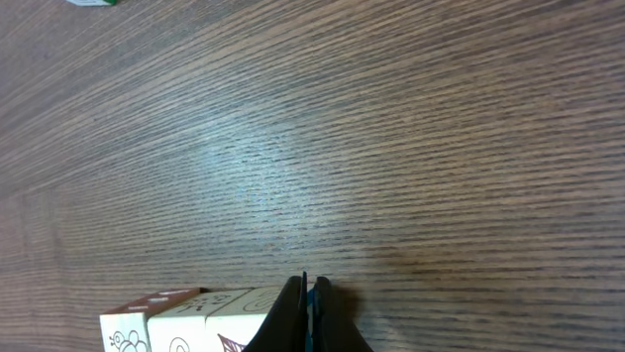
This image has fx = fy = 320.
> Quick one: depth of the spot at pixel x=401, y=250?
10.9 centimeters.
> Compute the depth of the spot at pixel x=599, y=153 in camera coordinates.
8.7 centimeters.
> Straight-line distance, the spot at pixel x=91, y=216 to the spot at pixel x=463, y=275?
19.3 centimeters.
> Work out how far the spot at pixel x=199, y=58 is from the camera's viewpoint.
14.6 centimeters.
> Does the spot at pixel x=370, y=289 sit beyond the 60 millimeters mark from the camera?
Yep.
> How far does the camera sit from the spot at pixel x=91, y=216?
18.3 centimeters.
